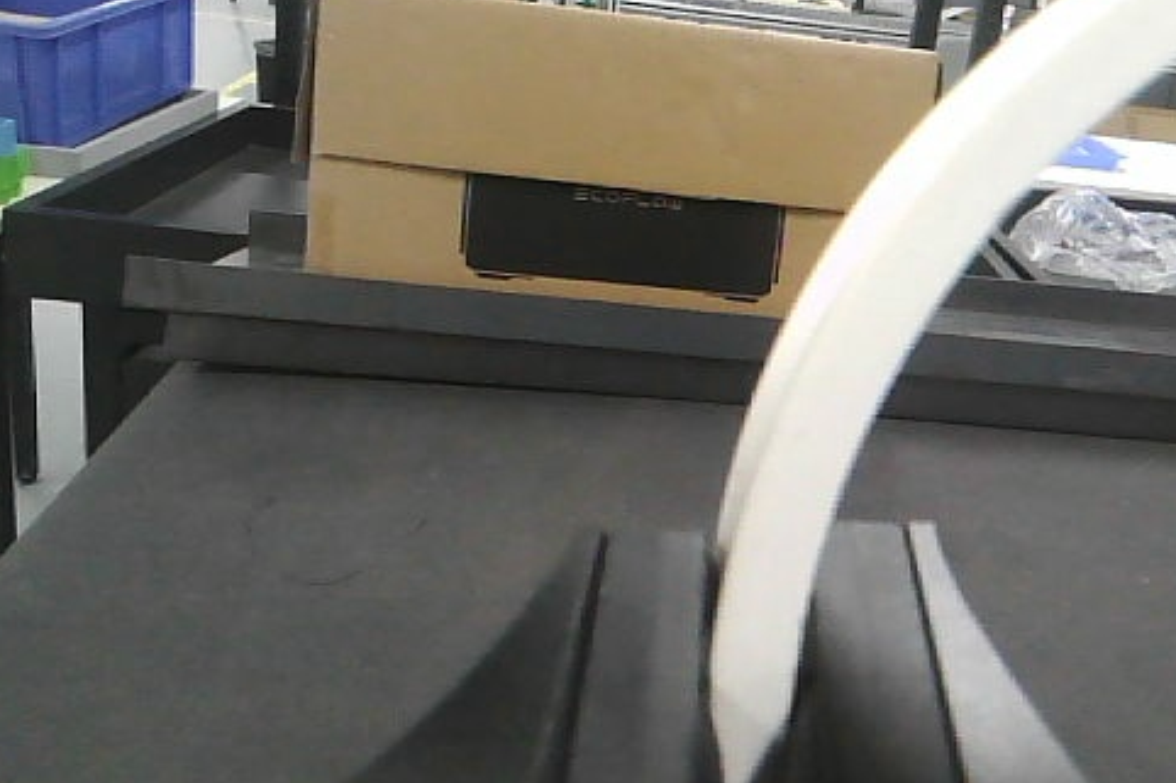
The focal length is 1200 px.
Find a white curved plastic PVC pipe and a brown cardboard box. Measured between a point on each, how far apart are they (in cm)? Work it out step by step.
White curved plastic PVC pipe: at (918, 208), depth ~ 9.3 cm
Brown cardboard box: at (591, 135), depth ~ 90.8 cm
Offset across the image ~ 15.1 cm
Depth offset = 90.8 - 9.3 = 81.5 cm
Straight-line distance = sqrt(offset across the image**2 + depth offset**2) = sqrt(15.1**2 + 81.5**2) = 82.9 cm
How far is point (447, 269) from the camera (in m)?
0.926
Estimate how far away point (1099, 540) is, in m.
0.818
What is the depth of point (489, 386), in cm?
92.9
